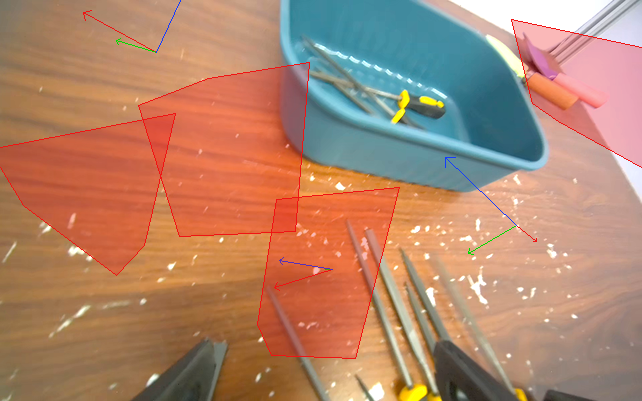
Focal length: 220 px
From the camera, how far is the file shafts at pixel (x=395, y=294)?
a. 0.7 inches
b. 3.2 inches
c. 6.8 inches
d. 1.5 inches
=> c
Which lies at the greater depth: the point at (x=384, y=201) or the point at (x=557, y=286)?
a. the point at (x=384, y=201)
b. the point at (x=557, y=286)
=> b
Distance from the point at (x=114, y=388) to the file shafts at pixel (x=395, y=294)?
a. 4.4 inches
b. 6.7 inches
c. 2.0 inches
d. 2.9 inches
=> b
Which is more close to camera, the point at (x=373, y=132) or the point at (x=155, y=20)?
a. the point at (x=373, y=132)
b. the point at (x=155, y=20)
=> a
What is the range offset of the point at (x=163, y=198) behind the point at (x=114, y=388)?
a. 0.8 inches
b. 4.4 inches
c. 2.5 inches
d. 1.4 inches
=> d
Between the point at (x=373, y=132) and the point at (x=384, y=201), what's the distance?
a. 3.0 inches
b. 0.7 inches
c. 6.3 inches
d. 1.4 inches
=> a
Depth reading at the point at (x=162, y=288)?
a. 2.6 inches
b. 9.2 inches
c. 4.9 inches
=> c
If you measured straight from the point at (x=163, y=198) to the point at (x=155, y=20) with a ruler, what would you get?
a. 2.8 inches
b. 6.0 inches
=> b
